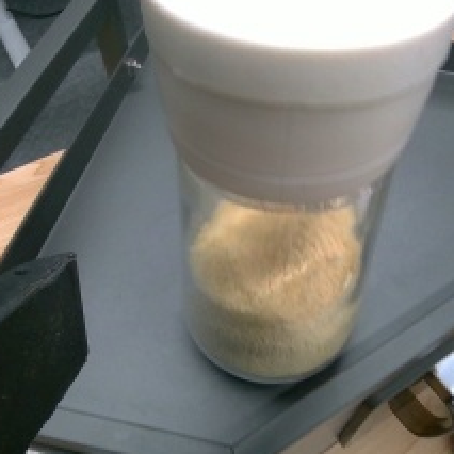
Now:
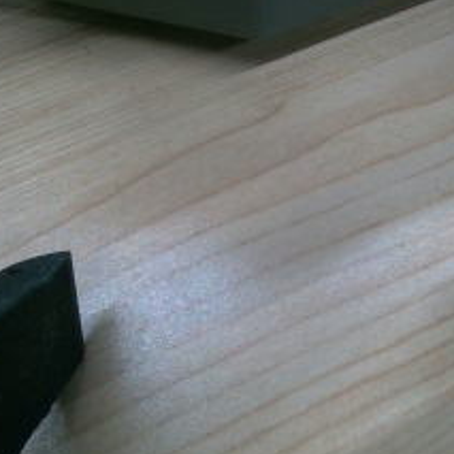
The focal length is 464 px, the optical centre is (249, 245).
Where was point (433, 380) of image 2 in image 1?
out of view
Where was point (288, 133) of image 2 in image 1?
out of view
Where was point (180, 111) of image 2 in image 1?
out of view
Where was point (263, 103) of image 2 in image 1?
out of view
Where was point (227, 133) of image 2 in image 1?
out of view
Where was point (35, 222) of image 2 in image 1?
out of view
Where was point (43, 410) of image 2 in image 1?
on the gripper
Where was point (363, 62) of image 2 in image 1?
out of view
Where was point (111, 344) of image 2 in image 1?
out of view
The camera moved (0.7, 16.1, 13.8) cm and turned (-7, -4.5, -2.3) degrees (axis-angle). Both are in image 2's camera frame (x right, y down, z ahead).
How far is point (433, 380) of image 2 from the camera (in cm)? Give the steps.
Match in image 1: out of view, so can't triangulate
Depth ≈ 9.3 cm
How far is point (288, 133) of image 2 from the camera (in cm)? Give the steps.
Match in image 1: out of view, so can't triangulate
Depth ≈ 12.1 cm
